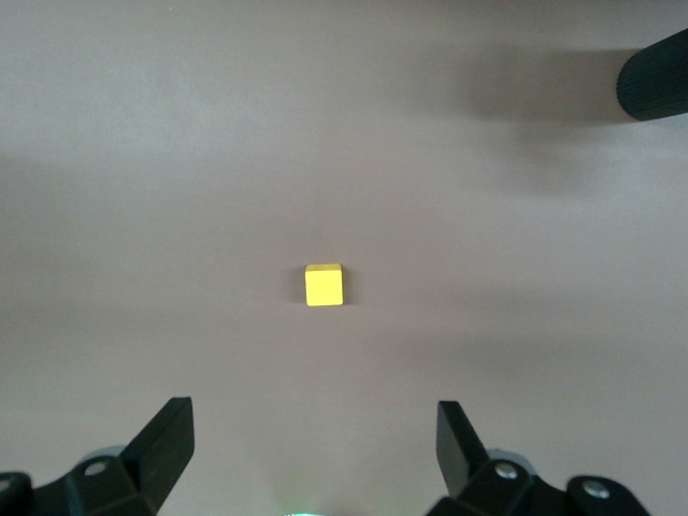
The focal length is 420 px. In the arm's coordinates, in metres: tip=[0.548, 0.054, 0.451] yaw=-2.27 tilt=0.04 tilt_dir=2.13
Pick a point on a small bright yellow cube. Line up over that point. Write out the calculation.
Small bright yellow cube: pixel (324, 278)
Where the gripper would land: (340, 252)
Offset right in the image ≈ -0.022 m
Offset up in the image ≈ -0.027 m
Image right, in the arm's axes = (cos(yaw), sin(yaw)) = (cos(-2.27), sin(-2.27)) = (-0.644, -0.765)
Image up, in the arm's axes = (-sin(yaw), cos(yaw)) = (0.765, -0.644)
Move = offset right × image right + offset up × image up = -0.022 × (-0.644, -0.765) + (-0.027) × (0.765, -0.644) = (-0.006, 0.034) m
Goal = tip + move = (0.548, 0.054) + (-0.006, 0.034) = (0.542, 0.088) m
Distance to move = √((-0.006)² + 0.034²) = 0.035 m
Already lined up (within 0.02 m)? 0.035 ≥ 0.02, so no
